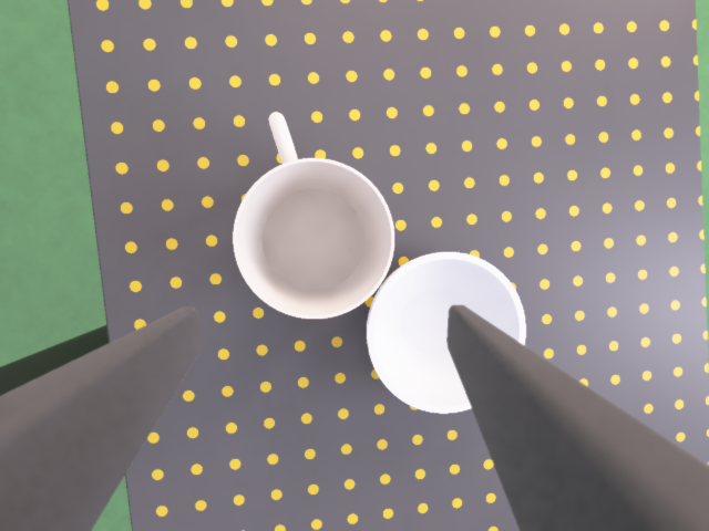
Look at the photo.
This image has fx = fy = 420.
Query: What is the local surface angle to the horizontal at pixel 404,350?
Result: 30 degrees
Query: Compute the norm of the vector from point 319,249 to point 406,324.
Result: 9.4 centimeters
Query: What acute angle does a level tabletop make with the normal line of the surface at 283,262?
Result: 90 degrees
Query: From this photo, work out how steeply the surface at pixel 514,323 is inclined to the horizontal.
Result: 83 degrees
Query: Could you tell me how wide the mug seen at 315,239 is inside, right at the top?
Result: 9.2 centimeters
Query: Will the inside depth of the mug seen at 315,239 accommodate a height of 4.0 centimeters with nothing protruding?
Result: yes
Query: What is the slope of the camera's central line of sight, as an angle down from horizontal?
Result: 83 degrees
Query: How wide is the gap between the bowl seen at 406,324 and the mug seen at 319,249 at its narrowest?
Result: 1.3 centimeters
